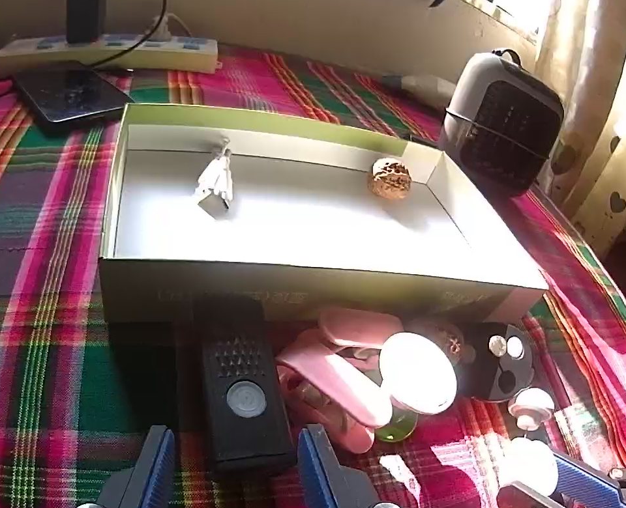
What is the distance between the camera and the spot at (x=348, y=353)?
approx. 15.2cm
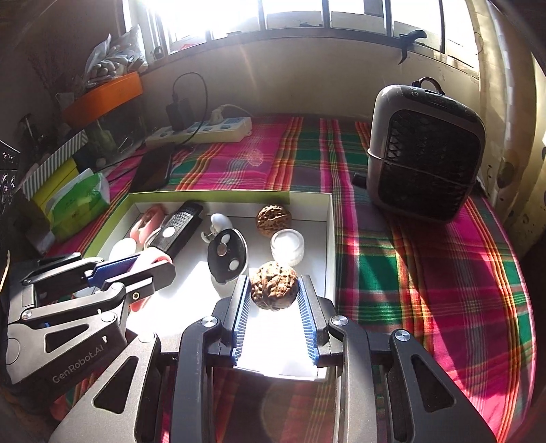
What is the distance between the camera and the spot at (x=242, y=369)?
approx. 11.5cm
